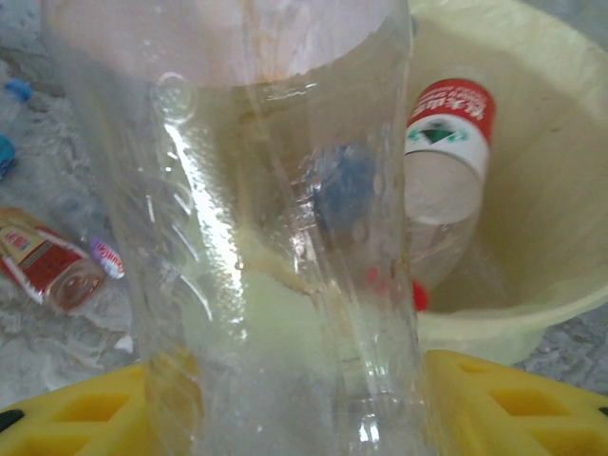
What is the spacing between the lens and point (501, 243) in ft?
1.039

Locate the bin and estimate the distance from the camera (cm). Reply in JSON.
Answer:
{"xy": [541, 180], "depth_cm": 27.2}

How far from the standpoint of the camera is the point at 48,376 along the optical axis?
396mm

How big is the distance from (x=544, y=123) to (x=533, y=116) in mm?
10

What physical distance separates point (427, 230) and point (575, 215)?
0.099 m

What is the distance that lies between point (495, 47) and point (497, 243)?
15.7 centimetres

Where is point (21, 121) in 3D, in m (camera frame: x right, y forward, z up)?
(-0.449, 0.581, 0.170)

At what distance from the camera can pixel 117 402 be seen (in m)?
0.070

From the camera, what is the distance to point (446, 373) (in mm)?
77

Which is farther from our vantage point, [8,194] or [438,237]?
[8,194]

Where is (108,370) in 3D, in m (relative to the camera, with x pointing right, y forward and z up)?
(-0.215, 0.402, -0.155)

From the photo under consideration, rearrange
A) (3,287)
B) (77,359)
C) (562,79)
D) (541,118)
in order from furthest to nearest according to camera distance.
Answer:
1. (3,287)
2. (77,359)
3. (541,118)
4. (562,79)

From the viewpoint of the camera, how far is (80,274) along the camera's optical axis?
1.357 ft

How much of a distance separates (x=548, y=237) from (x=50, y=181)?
0.600 metres

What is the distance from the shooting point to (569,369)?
421 mm

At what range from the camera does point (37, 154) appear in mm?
549

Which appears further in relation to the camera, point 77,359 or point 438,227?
point 77,359

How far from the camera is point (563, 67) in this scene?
24.7cm
